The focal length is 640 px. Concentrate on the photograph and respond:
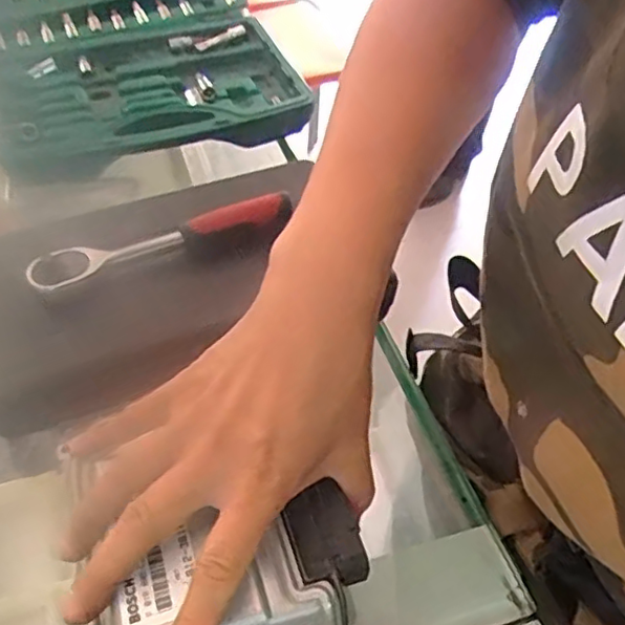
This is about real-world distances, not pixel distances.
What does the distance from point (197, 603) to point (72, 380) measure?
19.5 cm

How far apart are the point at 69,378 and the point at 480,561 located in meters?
0.249

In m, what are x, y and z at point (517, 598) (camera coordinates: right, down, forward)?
(0.094, 0.132, 0.292)

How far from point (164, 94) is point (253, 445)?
1.197ft

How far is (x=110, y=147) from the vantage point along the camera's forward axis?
453 mm

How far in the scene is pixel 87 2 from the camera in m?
0.603

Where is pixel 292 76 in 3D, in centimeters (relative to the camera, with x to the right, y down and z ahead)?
(-1.7, -18.8, 53.0)

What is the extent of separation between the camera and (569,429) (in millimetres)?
216

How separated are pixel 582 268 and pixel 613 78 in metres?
0.051

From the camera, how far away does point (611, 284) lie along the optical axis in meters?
0.181

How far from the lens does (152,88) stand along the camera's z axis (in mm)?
524

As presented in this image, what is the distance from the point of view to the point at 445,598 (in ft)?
0.956

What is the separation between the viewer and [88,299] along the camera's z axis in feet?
1.169

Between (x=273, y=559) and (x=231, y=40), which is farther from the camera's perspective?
(x=231, y=40)

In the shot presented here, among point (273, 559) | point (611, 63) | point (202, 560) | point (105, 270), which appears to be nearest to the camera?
point (611, 63)

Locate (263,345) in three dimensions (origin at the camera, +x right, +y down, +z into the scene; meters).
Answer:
(-0.020, 0.013, 0.256)

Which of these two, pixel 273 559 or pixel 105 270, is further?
pixel 105 270

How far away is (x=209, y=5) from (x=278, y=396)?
0.491 m

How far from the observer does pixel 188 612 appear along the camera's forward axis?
219mm

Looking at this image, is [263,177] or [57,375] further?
[263,177]

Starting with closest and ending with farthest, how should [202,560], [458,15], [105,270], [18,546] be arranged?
1. [202,560]
2. [458,15]
3. [105,270]
4. [18,546]

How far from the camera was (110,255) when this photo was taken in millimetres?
345

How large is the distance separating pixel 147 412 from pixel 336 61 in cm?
173.9
